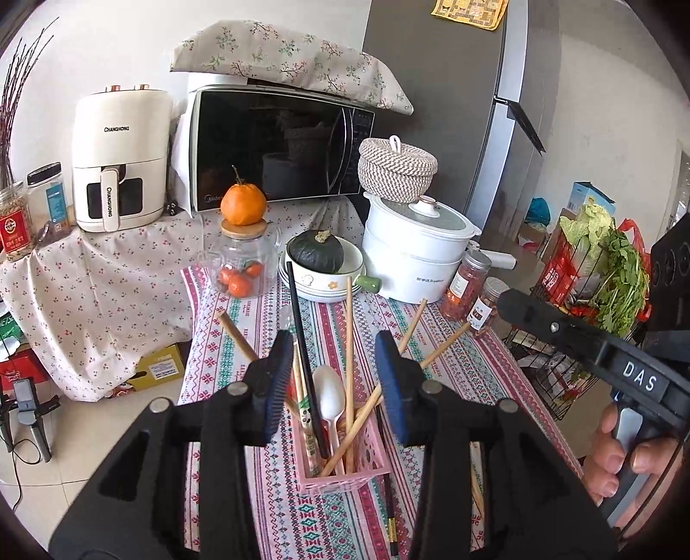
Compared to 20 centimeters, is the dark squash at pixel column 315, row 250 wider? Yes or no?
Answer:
no
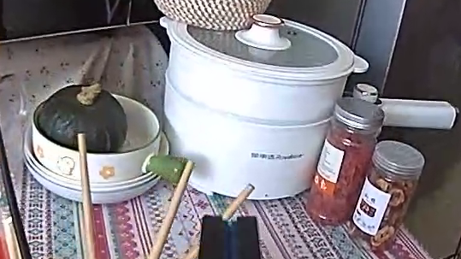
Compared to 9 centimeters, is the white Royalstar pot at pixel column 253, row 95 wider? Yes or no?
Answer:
yes
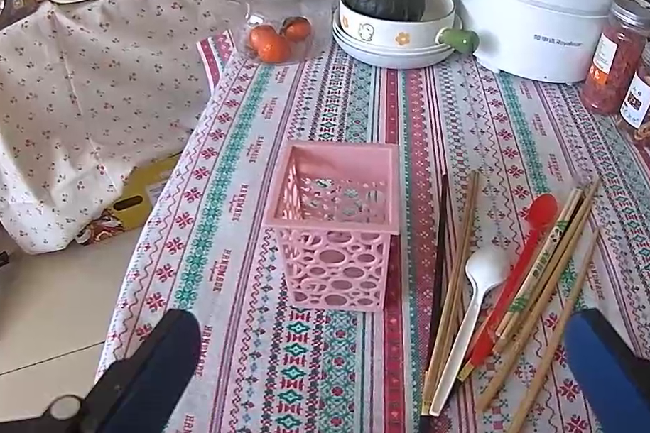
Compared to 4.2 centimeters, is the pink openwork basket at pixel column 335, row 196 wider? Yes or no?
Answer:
yes
